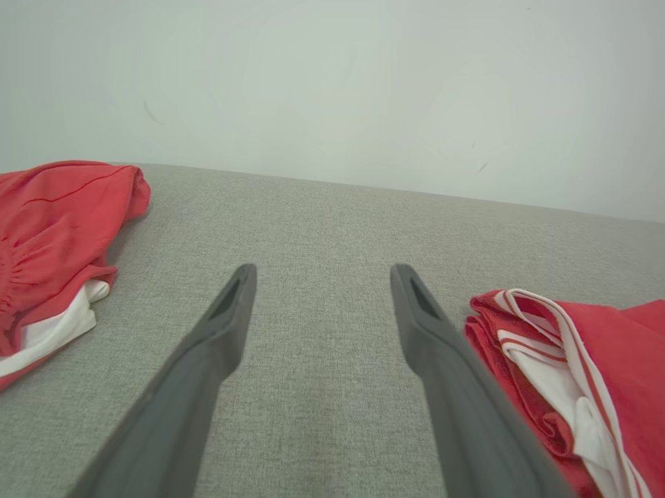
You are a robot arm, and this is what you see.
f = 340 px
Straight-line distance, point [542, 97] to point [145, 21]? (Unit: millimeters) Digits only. 597
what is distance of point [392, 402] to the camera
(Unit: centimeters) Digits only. 18.0
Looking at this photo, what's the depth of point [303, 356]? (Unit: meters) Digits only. 0.192
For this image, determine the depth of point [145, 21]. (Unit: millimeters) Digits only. 435
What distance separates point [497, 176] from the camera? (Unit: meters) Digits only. 0.592
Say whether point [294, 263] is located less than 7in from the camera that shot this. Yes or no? no
